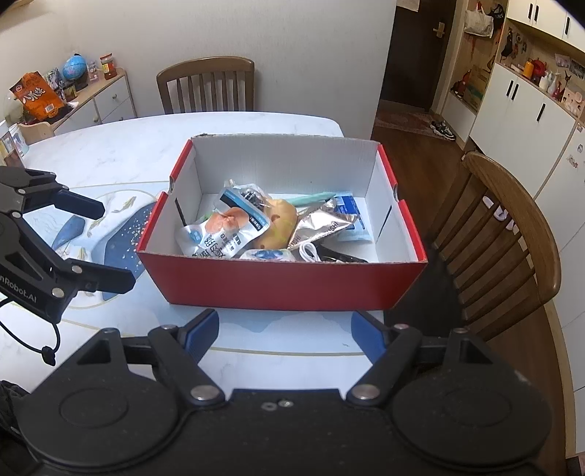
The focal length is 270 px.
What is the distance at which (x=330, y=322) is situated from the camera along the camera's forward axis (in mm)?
288

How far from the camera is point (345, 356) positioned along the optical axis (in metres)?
0.264

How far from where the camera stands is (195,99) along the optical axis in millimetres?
1068

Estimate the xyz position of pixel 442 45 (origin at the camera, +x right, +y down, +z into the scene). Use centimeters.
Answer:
(147.0, -189.5, 166.5)

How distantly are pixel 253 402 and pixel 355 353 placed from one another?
0.791 ft

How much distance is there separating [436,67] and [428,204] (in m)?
1.618

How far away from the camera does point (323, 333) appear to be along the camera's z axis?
279 mm

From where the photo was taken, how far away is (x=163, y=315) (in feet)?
0.949

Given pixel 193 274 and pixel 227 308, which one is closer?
pixel 193 274

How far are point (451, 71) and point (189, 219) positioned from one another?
2.617m

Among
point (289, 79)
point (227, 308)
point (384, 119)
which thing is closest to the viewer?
point (227, 308)

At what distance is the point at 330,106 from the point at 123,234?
3.747 ft

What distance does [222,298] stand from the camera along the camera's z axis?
276 mm

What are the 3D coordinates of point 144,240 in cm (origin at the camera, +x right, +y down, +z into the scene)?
(-13.2, -0.8, 23.1)

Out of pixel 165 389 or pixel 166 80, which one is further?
pixel 166 80

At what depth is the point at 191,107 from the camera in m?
1.071

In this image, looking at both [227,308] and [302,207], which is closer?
[227,308]

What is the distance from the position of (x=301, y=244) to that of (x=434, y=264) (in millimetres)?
553

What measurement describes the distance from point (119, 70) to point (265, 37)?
686mm

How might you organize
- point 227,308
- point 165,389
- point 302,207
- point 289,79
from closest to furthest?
point 165,389, point 227,308, point 302,207, point 289,79

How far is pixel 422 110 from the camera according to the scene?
7.880 ft

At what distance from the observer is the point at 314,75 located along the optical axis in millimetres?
1048

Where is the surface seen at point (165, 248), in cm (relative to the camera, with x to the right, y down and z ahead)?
(-12.9, 0.0, 27.4)
